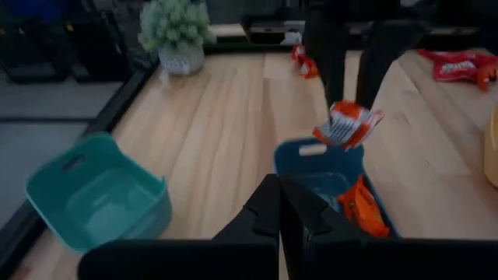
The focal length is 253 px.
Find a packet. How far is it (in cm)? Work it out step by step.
Pixel: (348, 125)
Opposite edges: (333, 144), (360, 106)
Size in the image = √((360 − 333)² + (144 − 106)²) = 47 px
True size ≈ 3.3 cm
Distance = focal length × true size / size in the image = 253 × 3.3 / 47 = 17.8 cm
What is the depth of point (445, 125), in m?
0.379
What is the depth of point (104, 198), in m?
0.323
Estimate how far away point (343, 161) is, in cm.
30.7
